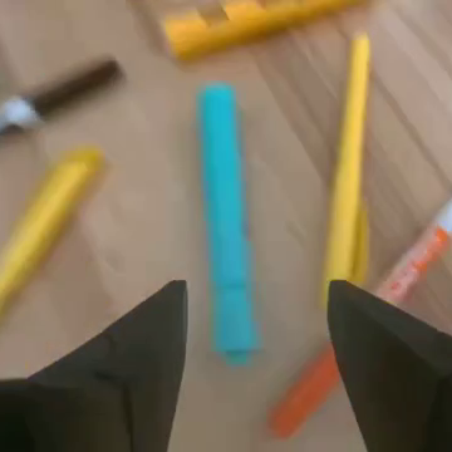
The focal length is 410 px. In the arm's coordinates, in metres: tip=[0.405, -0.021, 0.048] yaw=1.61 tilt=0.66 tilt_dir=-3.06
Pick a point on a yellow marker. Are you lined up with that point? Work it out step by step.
Yellow marker: at (348, 163)
Where the gripper would land if lowered vertically: (253, 315)
Gap right in the image ≈ 0.045 m
Gap up in the image ≈ 0.067 m
Image right, in the arm's axes = (cos(yaw), sin(yaw)) = (cos(1.61), sin(1.61)) = (-0.039, 0.999)
Image up, in the arm's axes = (-sin(yaw), cos(yaw)) = (-0.999, -0.039)
Move = gap right * image right + gap up * image up = 0.045 * (-0.039, 0.999) + 0.067 * (-0.999, -0.039) = (-0.069, 0.042) m
Target = tip + move = (0.405, -0.021) + (-0.069, 0.042) = (0.336, 0.021) m
Length of the move = sqrt((-0.069)^2 + 0.042^2) = 0.081 m
Lined up (within 0.02 m)? 0.081 >= 0.02, so no
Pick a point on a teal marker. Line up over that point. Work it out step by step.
Teal marker: at (224, 220)
Where the gripper would land if lowered vertically: (253, 315)
Gap right in the image ≈ -0.011 m
Gap up in the image ≈ 0.038 m
Image right, in the arm's axes = (cos(yaw), sin(yaw)) = (cos(1.61), sin(1.61)) = (-0.039, 0.999)
Image up, in the arm's axes = (-sin(yaw), cos(yaw)) = (-0.999, -0.039)
Move = gap right * image right + gap up * image up = -0.011 * (-0.039, 0.999) + 0.038 * (-0.999, -0.039) = (-0.038, -0.012) m
Target = tip + move = (0.405, -0.021) + (-0.038, -0.012) = (0.367, -0.033) m
Length of the move = sqrt((-0.038)^2 + (-0.012)^2) = 0.040 m
Lined up before the move (within 0.02 m)? 0.040 >= 0.02, so no
